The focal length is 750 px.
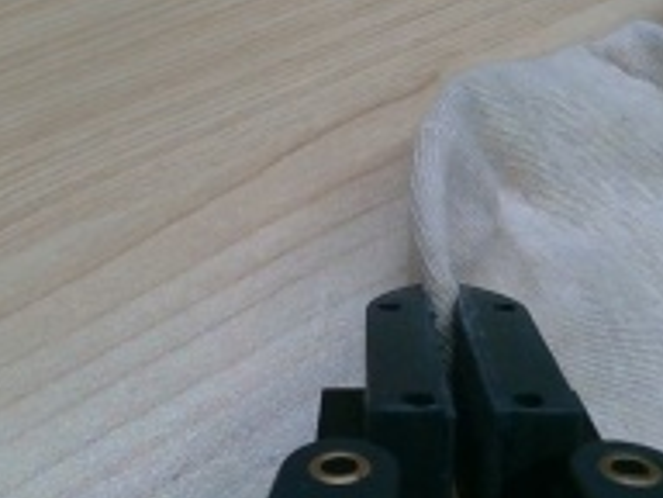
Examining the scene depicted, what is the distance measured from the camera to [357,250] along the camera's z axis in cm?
14.4

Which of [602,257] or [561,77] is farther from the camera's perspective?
[561,77]

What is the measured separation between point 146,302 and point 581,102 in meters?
0.094

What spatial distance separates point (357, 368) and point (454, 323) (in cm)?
3.0

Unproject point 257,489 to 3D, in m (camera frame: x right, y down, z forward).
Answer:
(-0.012, 0.038, 0.116)

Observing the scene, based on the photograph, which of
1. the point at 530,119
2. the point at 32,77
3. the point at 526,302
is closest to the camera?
the point at 526,302

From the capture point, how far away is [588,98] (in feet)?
0.503

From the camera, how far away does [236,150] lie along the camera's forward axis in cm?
16.0

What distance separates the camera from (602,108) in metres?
0.153

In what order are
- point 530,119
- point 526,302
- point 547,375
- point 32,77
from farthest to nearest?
1. point 32,77
2. point 530,119
3. point 526,302
4. point 547,375

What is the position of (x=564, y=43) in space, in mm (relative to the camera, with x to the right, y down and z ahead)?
(57, -50, 185)

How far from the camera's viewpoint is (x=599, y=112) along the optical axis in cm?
15.1

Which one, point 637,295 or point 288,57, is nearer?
point 637,295

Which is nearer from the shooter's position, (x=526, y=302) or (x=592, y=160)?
(x=526, y=302)

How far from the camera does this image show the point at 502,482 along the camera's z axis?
74mm

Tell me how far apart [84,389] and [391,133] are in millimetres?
82

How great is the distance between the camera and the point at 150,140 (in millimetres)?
161

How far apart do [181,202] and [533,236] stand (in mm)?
68

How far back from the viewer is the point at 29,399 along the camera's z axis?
0.408ft

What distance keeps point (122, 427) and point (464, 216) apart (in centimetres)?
6.8

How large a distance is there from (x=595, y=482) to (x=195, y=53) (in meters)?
0.141

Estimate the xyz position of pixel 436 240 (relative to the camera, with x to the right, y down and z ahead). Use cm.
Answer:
(1.7, -0.1, 11.8)

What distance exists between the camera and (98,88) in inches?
6.70
